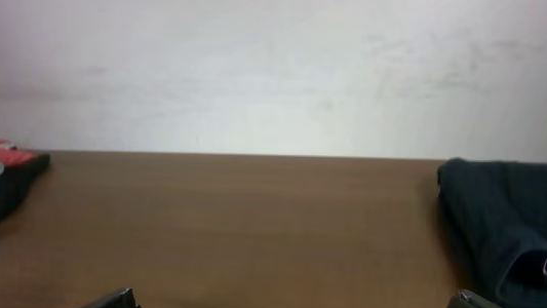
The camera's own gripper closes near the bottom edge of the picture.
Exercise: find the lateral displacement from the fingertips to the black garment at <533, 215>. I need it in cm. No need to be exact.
right 26 cm
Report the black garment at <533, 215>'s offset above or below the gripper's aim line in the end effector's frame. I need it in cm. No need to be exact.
down 11 cm
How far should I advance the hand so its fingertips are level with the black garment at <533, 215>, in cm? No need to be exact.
24 cm
